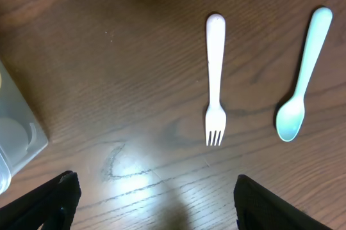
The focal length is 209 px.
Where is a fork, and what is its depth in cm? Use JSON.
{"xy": [215, 76], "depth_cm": 25.1}
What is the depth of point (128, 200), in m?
0.29
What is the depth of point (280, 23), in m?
0.24
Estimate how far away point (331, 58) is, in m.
0.25
